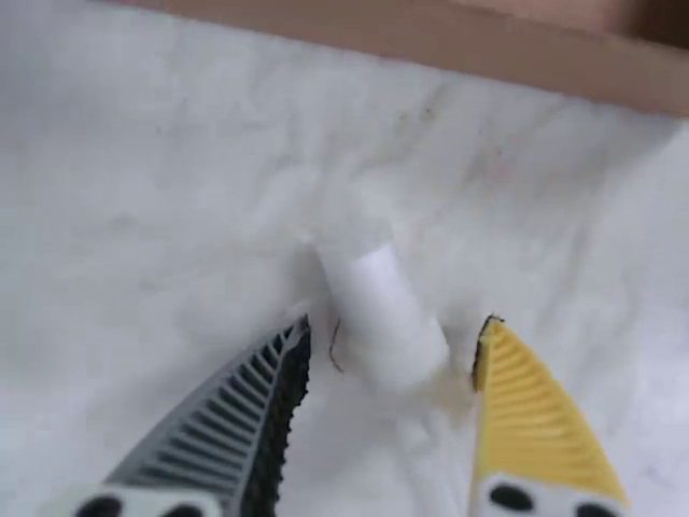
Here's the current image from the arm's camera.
What's the camera's distance to point [524, 122]? No need to be exact.
~6 inches.
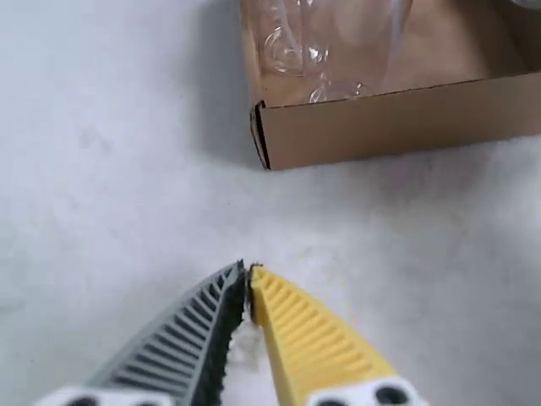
What's the camera's distance to point [75, 393]? No need to be exact.
~3 inches.
